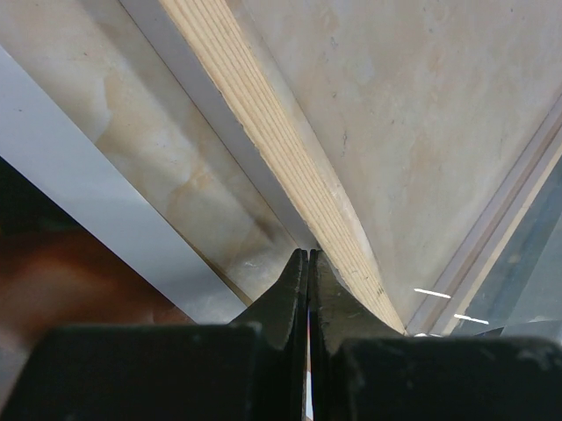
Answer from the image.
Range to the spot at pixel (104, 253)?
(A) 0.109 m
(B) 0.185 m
A
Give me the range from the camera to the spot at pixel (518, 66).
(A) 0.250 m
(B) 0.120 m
A
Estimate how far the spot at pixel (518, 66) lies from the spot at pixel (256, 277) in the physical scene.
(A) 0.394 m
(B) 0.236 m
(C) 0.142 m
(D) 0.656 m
B
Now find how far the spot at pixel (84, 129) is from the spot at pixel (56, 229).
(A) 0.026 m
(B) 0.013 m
A
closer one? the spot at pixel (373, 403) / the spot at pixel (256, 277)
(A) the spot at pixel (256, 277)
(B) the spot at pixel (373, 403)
B
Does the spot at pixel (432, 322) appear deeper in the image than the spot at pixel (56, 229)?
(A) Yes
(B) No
A
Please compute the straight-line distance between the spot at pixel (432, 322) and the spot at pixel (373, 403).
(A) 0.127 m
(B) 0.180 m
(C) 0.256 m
C
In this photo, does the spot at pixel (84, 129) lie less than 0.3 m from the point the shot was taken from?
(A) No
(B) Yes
B
